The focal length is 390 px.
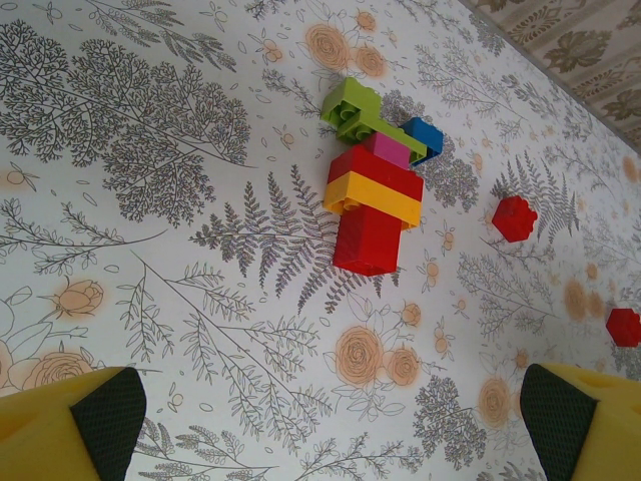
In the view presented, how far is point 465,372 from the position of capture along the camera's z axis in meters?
0.321

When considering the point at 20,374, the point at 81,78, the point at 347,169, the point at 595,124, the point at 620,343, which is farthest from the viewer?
the point at 595,124

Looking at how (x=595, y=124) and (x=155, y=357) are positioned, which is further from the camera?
(x=595, y=124)

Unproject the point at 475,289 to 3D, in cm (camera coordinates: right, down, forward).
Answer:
(13.4, 4.3, 34.5)

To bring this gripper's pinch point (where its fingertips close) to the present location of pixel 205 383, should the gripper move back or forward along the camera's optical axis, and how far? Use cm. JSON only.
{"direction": "forward", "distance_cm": 12.6}

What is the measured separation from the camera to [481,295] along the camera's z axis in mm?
348

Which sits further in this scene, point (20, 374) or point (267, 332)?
point (267, 332)

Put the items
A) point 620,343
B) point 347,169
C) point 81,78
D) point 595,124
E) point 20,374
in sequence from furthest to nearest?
point 595,124 → point 620,343 → point 347,169 → point 81,78 → point 20,374

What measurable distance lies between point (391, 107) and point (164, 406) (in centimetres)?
27.8

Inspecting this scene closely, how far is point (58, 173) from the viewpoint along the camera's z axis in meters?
0.202

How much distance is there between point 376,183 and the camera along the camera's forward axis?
267 millimetres

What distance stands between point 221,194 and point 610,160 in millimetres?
542

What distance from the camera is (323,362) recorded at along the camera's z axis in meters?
0.259

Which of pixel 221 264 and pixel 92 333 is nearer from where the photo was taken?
pixel 92 333

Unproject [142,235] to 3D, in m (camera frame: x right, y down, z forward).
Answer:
(-0.101, -0.003, 0.217)

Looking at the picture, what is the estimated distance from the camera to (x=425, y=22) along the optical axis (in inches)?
14.87

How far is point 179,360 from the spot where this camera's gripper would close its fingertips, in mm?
149

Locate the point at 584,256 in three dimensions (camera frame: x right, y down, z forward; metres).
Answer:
(0.303, 0.017, 0.450)

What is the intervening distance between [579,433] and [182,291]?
0.197 metres

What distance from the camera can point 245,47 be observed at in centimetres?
27.2

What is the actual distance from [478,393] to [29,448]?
0.330 meters

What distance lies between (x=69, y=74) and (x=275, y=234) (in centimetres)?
14.7

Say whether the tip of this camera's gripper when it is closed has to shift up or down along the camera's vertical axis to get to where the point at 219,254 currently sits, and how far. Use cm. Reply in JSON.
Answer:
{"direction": "up", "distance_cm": 2.7}

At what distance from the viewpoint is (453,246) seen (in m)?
0.341

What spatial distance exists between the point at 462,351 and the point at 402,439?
0.295 feet

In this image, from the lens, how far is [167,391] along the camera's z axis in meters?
0.209

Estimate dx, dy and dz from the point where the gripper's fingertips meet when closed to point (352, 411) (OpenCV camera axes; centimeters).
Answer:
(1.7, 8.1, 16.9)
